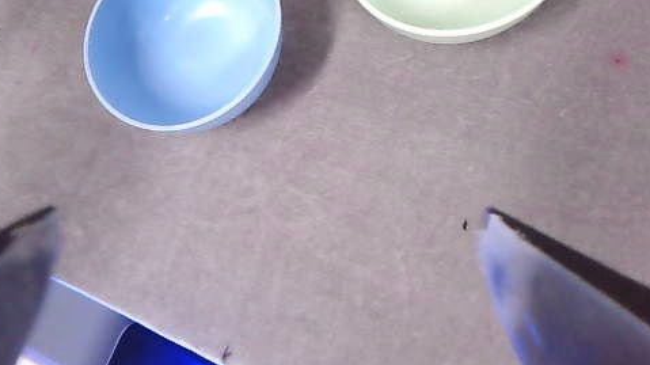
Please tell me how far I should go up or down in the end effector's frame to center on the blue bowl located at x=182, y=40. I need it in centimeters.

down by 4.6 cm

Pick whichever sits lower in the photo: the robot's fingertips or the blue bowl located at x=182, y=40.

the robot's fingertips

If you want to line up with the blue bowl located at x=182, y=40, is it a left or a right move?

left

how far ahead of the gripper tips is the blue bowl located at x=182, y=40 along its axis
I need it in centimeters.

32.2 cm

